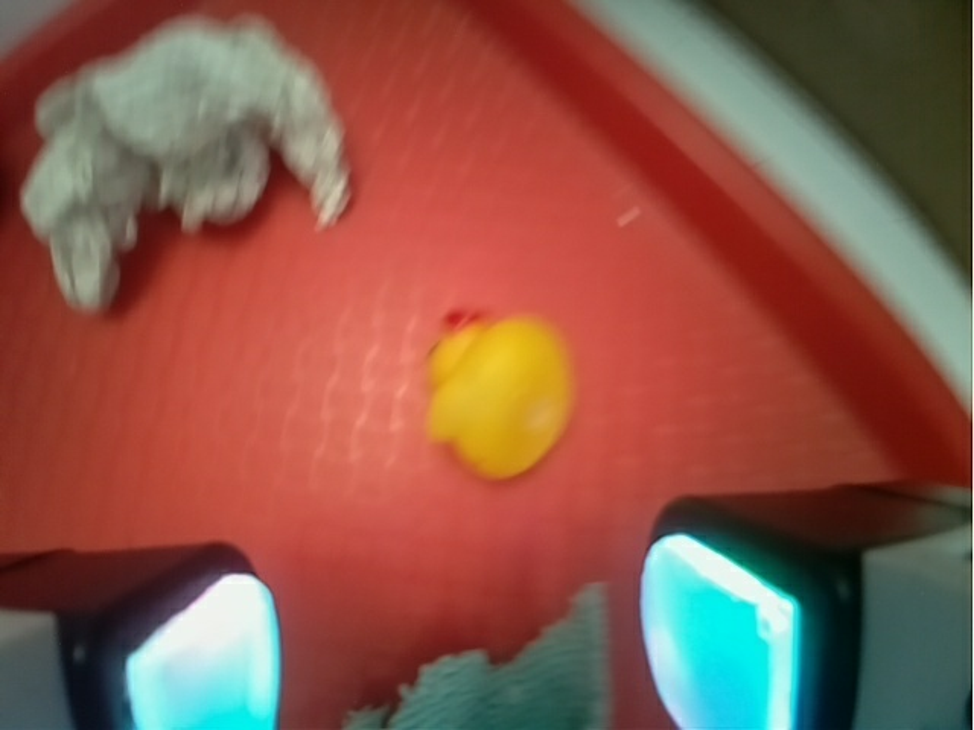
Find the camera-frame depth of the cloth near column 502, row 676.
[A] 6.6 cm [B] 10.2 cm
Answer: [B] 10.2 cm
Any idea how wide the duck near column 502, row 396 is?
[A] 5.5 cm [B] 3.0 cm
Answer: [B] 3.0 cm
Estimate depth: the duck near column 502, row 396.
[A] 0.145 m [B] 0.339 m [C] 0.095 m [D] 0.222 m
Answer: [C] 0.095 m
